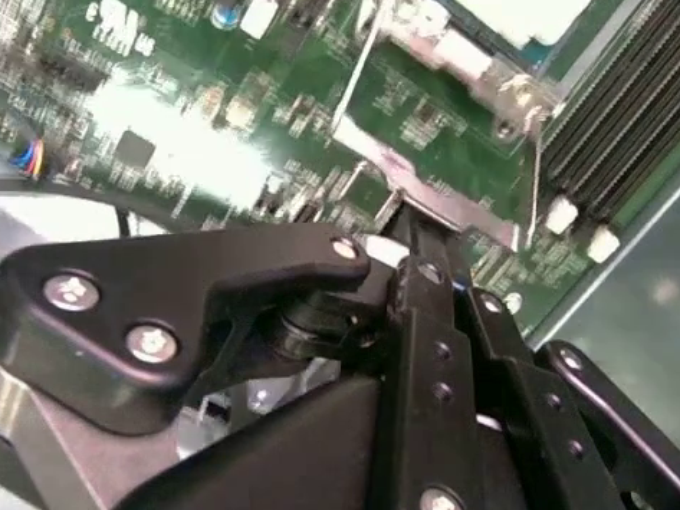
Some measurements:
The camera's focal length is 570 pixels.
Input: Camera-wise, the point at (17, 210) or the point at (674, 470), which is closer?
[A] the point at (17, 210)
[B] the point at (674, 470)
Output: B
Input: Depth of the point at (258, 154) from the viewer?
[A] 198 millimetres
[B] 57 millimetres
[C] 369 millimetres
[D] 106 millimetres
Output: A
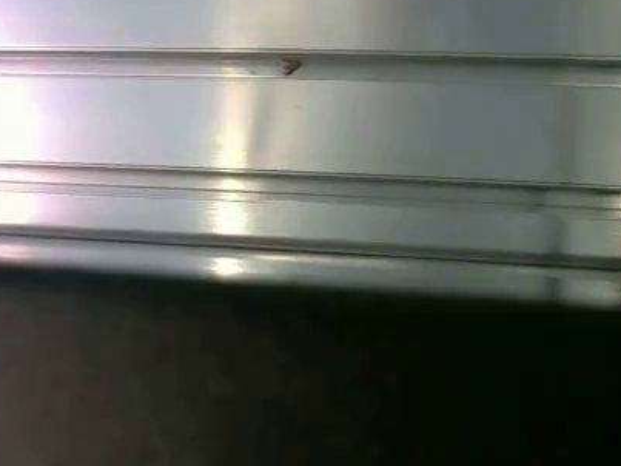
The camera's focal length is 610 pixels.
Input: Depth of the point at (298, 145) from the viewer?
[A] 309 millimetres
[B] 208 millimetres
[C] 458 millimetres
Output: B
